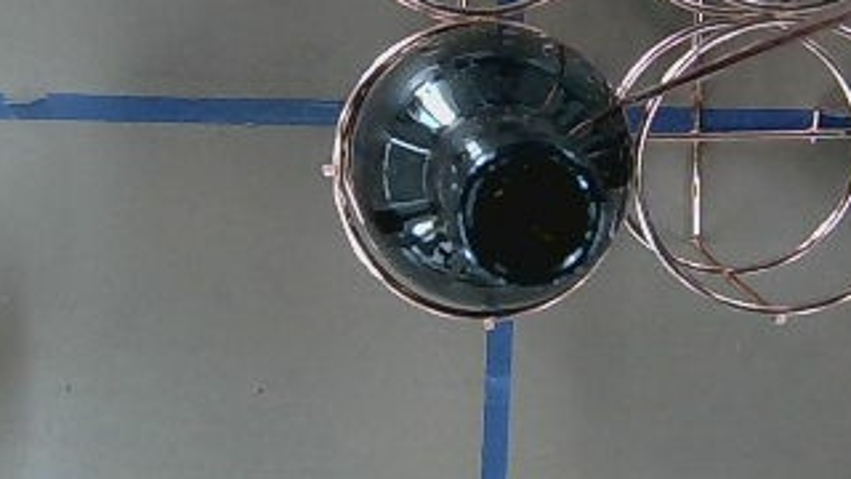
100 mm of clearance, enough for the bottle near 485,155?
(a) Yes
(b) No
a
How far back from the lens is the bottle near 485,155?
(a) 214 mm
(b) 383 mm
a
